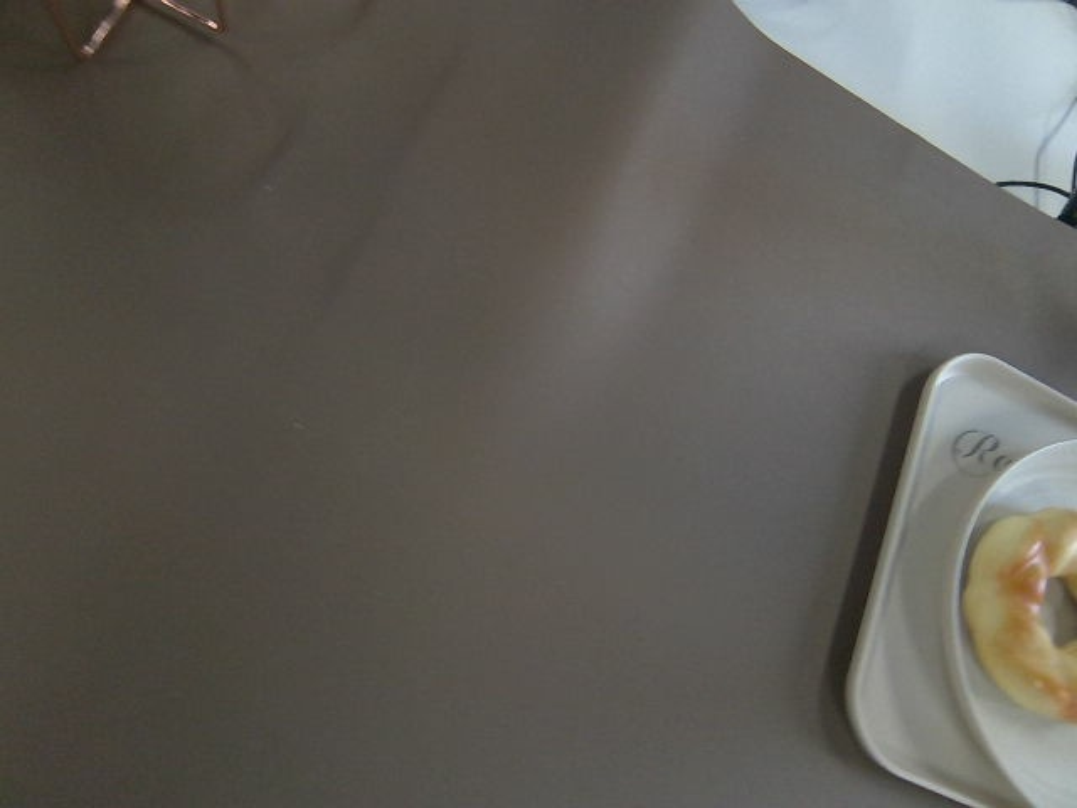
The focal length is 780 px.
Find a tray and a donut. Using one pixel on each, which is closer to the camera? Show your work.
Tray: at (985, 413), depth ≈ 41.5 cm
Donut: at (1027, 551), depth ≈ 37.3 cm
Comparison: 37.3 < 41.5
Answer: donut
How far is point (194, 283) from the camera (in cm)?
32.3
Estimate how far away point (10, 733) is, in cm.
27.6
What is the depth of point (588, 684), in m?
0.33
